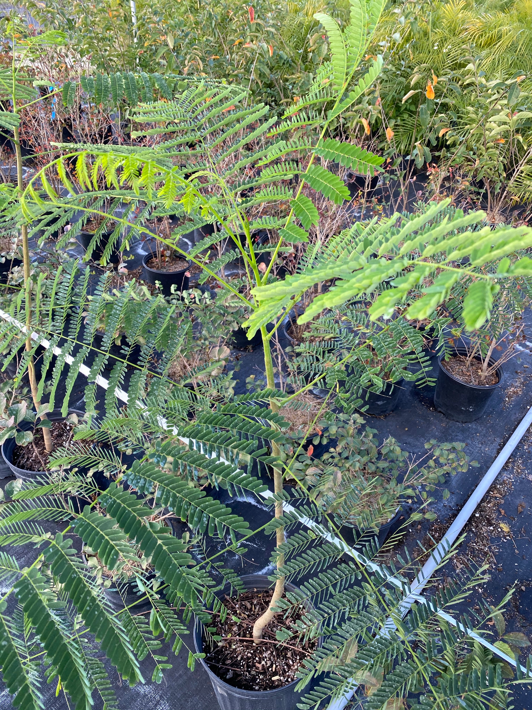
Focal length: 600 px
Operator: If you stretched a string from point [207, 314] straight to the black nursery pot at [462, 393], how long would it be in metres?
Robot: 0.87 m
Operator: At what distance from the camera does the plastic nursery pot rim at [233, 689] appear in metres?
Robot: 1.16 m
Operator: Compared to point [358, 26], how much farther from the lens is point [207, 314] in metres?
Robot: 0.86 m
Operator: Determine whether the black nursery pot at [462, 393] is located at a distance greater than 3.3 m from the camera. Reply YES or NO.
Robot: NO
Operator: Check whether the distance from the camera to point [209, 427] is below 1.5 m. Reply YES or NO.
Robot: YES
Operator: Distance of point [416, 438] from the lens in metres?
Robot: 1.96 m
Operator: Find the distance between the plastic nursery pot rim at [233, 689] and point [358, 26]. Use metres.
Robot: 1.19 m
